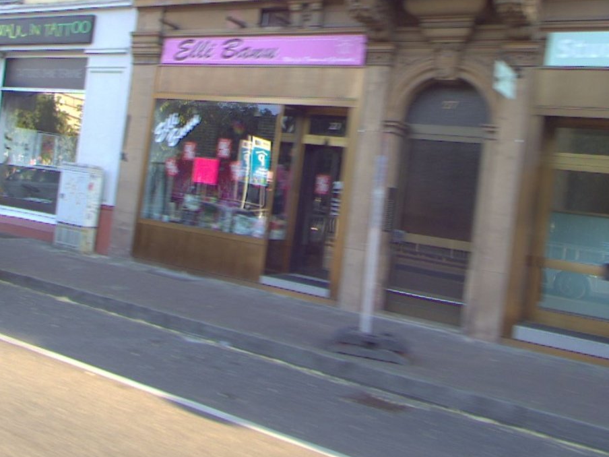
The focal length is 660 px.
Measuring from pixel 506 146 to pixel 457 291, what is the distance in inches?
78.0

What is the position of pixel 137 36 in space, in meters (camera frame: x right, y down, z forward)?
(-2.92, -3.23, 11.47)

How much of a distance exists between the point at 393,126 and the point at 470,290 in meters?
2.37

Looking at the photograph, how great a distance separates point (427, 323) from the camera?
29.2 feet

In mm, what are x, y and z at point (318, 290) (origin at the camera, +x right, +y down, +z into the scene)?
(204, 850, 9608)

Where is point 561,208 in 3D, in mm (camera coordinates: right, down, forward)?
(4225, -324, 11004)

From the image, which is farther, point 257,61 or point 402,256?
point 257,61

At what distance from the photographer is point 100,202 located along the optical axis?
38.9ft

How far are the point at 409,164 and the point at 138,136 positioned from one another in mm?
4915

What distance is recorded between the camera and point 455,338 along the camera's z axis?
8378 millimetres

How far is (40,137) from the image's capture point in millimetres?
14693

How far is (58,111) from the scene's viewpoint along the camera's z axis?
17.2 metres

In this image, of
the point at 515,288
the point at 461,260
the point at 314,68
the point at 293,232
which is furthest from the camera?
the point at 293,232

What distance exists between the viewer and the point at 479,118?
8897 millimetres

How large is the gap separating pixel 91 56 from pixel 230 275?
201 inches

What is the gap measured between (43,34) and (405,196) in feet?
26.2

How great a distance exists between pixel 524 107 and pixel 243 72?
4381 millimetres

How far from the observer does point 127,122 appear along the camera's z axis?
11.7 meters

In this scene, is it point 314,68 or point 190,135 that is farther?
point 190,135

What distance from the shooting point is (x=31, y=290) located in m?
8.93

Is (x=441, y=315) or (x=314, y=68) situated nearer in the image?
(x=441, y=315)

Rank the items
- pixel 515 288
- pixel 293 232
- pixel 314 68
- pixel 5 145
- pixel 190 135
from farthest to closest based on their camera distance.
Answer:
pixel 5 145 → pixel 190 135 → pixel 293 232 → pixel 314 68 → pixel 515 288

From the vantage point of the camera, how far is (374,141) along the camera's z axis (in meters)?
9.24
